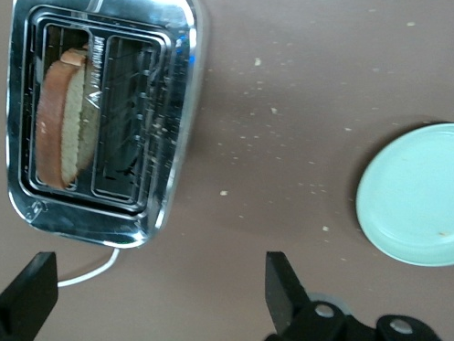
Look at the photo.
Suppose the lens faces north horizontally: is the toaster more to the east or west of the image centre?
west

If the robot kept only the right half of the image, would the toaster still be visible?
no

